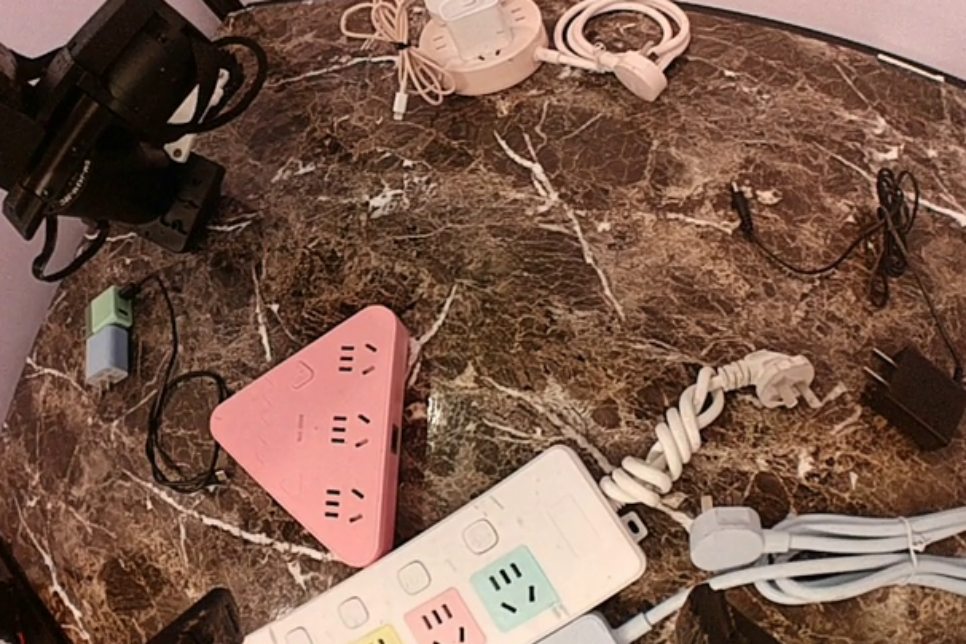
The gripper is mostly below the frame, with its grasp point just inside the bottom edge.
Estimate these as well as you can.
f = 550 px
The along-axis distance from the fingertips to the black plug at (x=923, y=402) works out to 5 in.
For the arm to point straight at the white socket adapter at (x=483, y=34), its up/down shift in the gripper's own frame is 6 in up.
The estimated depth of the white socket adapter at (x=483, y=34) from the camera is 14 in.
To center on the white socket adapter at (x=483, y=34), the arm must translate right.
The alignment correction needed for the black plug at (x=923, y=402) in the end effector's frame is 9 in to the right and 1 in down.
